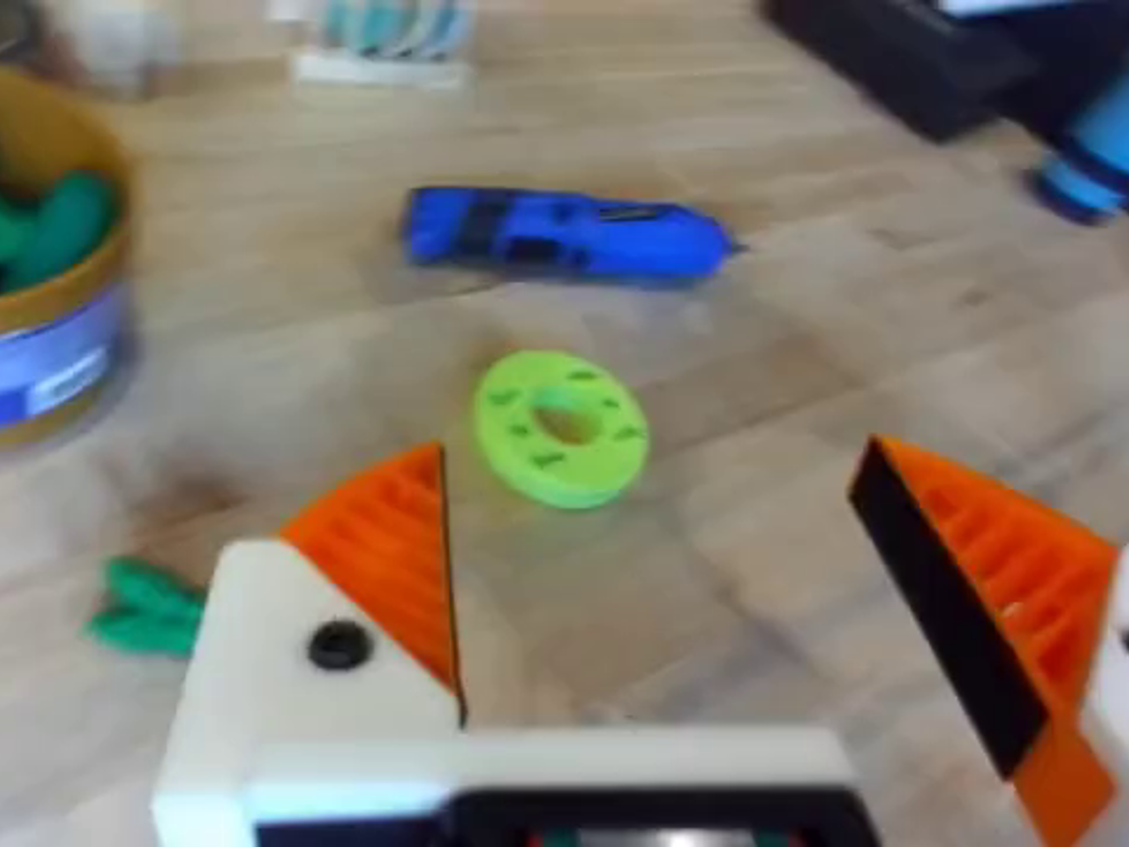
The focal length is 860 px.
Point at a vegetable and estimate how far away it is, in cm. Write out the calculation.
Pixel: (147, 605)
Endpoints: (135, 649), (164, 567)
Apparent size = √((164 − 135)² + (649 − 567)²) = 87 px
Actual size ≈ 3.2 cm
Distance from the camera = focal length × actual size / apparent size = 860 × 3.2 / 87 = 31.6 cm
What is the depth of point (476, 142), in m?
0.601
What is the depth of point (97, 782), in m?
0.289
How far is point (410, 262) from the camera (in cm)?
50.0
